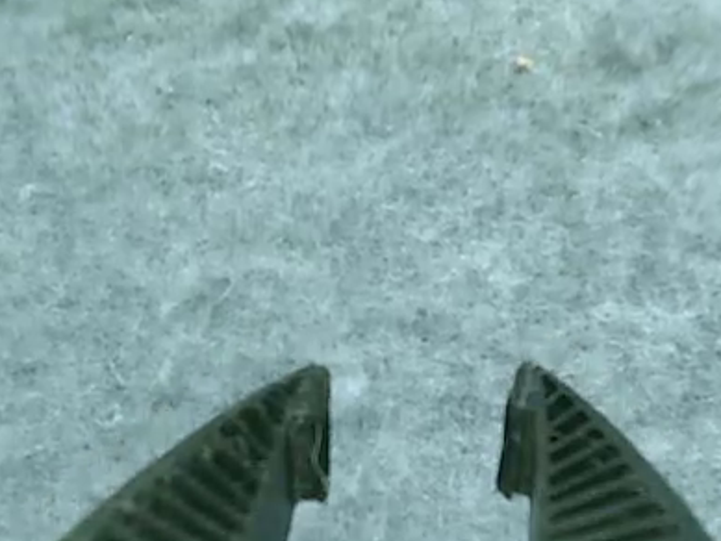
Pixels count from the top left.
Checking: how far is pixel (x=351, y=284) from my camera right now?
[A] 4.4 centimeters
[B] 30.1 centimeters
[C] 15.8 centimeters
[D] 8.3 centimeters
[C] 15.8 centimeters
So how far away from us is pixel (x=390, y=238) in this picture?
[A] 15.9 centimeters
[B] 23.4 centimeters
[A] 15.9 centimeters
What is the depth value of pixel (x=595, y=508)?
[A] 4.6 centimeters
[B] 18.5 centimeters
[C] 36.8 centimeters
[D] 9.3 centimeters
[D] 9.3 centimeters
